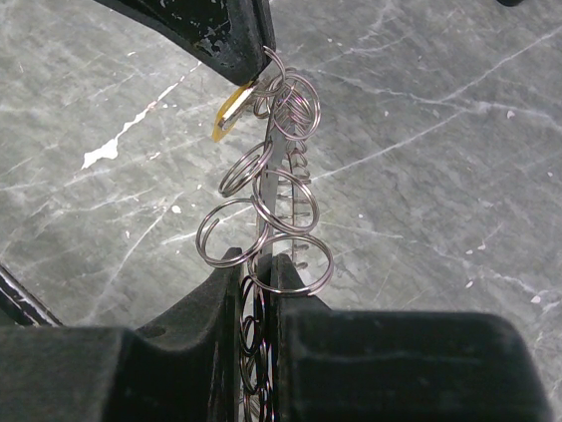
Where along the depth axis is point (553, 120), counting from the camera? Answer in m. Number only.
0.427

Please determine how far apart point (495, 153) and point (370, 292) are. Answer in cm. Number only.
20.1

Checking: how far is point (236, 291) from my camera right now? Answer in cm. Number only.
11.0

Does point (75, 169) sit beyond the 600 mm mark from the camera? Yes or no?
no

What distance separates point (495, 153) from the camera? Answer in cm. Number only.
41.0

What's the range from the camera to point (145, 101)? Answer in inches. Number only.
14.1

